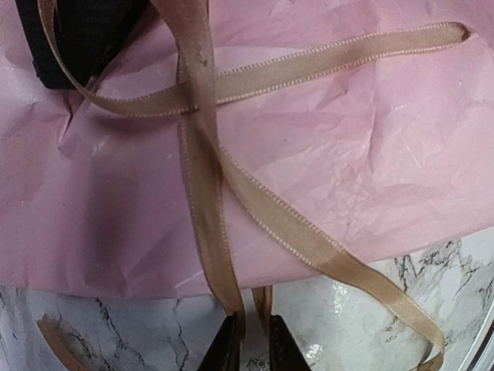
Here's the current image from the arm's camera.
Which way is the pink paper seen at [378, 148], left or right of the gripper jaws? right
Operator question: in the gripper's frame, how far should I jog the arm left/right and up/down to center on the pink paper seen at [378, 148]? right by 1.4 in, then up by 2.7 in
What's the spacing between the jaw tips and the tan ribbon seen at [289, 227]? 1.9 in
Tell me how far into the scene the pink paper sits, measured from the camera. 2.7 in
